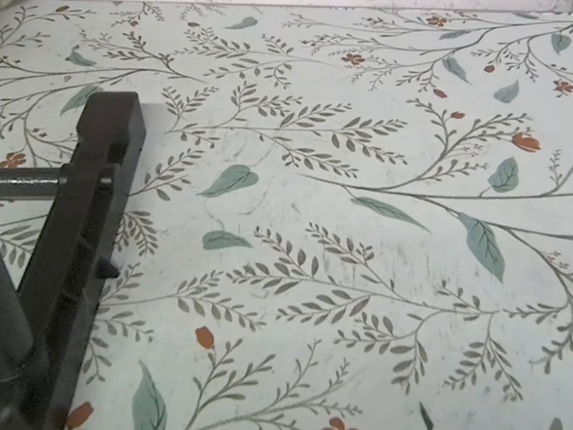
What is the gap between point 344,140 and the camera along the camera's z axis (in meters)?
0.333

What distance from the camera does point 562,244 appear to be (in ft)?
0.922

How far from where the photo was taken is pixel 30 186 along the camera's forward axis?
0.942 feet

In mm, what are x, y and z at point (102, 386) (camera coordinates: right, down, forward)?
(-68, 57, 228)

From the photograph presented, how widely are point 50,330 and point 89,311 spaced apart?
1.8cm

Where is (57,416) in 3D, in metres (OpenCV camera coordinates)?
(-0.079, 0.063, 0.214)

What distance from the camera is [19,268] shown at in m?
0.265

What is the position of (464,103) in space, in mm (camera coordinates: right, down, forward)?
(117, -69, 365)

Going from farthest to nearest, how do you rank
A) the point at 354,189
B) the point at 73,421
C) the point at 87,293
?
the point at 354,189
the point at 87,293
the point at 73,421

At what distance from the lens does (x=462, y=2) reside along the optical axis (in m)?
0.503

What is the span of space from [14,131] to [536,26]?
397 mm

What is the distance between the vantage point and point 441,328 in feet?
0.815

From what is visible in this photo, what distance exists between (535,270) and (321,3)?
12.17 inches

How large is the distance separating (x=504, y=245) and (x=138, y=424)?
177 millimetres

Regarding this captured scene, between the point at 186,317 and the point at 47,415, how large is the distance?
0.061 m

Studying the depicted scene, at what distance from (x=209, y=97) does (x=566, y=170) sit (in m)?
0.217

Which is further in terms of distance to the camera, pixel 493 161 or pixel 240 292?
pixel 493 161

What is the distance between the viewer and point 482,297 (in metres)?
0.259

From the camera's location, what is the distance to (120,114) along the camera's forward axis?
0.998 feet

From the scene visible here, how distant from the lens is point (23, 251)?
0.271 meters

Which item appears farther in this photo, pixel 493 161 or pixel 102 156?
pixel 493 161

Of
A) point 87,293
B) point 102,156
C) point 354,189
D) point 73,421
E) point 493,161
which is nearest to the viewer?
point 73,421

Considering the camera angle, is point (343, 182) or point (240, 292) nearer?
point (240, 292)
